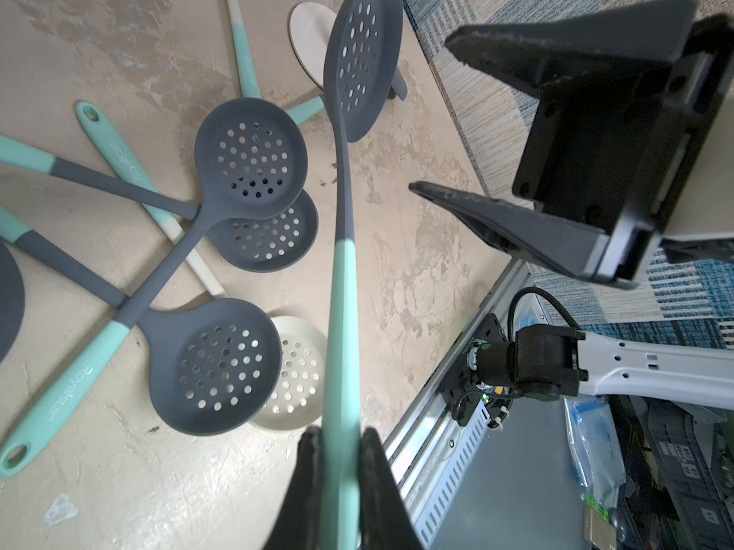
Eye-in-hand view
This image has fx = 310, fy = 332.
Operator: Distance of pixel (468, 504) from the lens? Answer in cm.
Robot: 45.0 cm
Operator: Based on this photo, what's the distance between pixel (182, 101) and pixel (219, 166)? Answer in cm.
Robot: 7.7 cm
Operator: Tell me the distance from the viewpoint to pixel (219, 166). Answer in cm.
Robot: 28.0 cm
Operator: Which is closer to where the photo was taken from, pixel (504, 432) or pixel (182, 101)?
Robot: pixel (182, 101)
